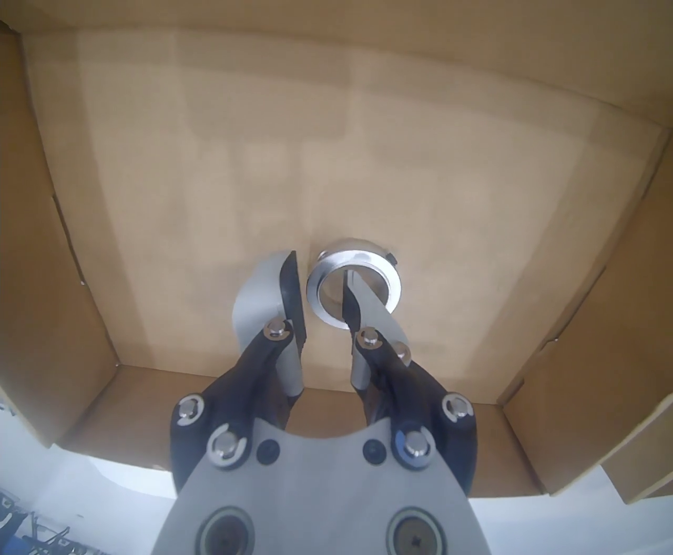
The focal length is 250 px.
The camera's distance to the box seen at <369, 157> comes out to 4.5 inches.
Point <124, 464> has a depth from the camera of 5.5 inches.
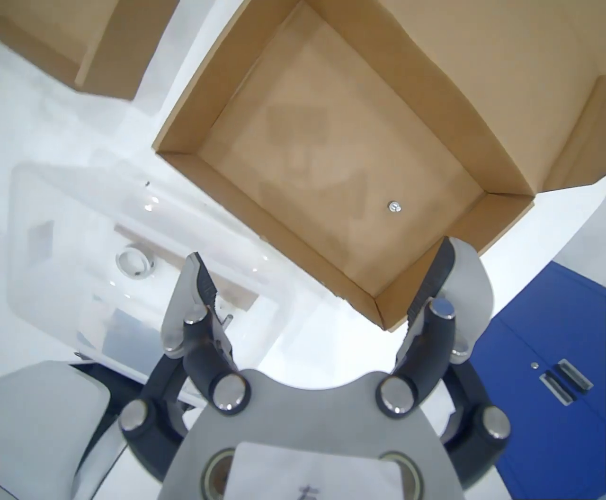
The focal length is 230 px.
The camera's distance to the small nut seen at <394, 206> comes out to 11.2 inches.
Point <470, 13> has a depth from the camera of 7.3 inches.
